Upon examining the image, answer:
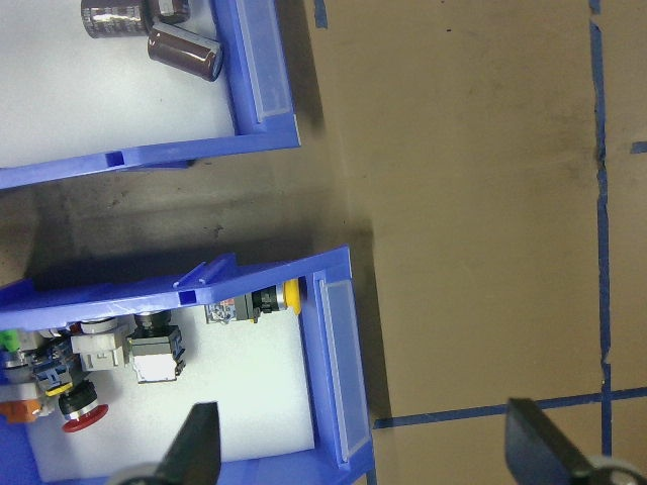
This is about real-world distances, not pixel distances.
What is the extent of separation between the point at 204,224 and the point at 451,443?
1.047ft

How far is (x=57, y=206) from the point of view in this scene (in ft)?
1.382

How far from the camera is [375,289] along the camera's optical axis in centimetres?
43.6

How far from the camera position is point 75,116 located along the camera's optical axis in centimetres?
39.9

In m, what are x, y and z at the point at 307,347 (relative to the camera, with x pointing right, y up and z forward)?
(-0.018, -0.094, 0.416)

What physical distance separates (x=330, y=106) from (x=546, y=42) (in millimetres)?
195

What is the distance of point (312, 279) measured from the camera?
37.0 centimetres

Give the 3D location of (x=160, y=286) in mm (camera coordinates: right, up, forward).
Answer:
(-121, -32, 337)

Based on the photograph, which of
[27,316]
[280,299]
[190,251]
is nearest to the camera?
[27,316]

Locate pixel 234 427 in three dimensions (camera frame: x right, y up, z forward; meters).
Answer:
(-0.086, -0.171, 0.430)

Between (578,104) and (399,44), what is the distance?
0.167 metres

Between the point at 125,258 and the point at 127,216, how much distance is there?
0.038m

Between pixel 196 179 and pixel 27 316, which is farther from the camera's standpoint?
pixel 196 179

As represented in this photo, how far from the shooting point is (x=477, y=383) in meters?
0.451

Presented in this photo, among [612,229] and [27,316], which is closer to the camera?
[27,316]

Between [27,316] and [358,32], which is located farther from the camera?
[358,32]

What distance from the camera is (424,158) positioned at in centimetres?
41.8

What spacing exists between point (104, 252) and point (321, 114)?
0.767 feet

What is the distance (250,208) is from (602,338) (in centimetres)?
35.5

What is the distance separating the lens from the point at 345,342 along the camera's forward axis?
384mm

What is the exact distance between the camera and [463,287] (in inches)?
17.17

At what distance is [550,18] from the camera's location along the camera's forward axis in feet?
1.314

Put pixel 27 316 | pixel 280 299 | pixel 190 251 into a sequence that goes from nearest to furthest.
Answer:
pixel 27 316 < pixel 280 299 < pixel 190 251
